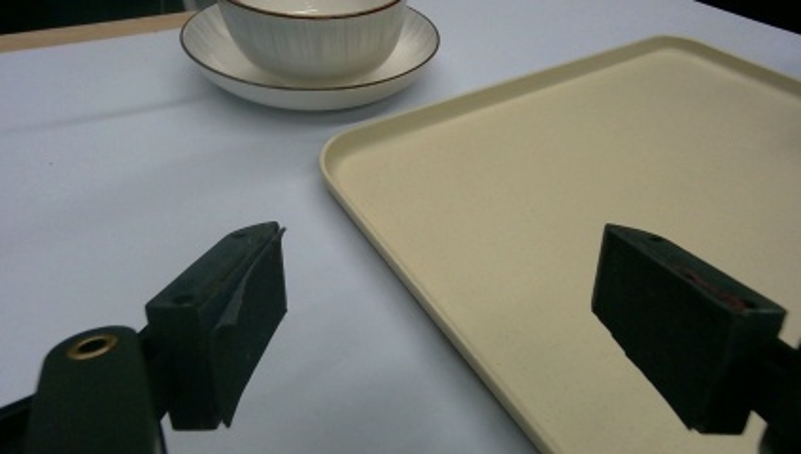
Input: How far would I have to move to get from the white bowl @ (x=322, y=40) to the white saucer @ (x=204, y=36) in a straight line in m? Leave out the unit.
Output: 0.130
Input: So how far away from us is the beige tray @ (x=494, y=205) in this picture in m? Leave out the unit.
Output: 0.225
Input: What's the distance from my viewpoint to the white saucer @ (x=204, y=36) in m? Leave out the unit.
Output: 0.296
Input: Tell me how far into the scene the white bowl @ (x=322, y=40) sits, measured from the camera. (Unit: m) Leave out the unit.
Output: 0.222
